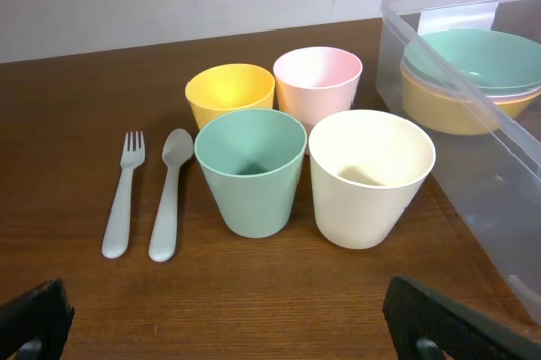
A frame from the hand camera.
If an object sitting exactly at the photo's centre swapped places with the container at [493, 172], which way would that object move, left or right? right
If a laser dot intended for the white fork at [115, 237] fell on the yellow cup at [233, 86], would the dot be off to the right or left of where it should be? right
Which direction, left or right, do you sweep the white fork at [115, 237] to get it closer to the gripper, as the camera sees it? right
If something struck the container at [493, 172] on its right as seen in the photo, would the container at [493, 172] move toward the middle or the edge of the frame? the middle
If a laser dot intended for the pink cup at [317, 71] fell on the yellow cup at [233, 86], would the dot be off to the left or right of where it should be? left
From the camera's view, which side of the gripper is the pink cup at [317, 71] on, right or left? right
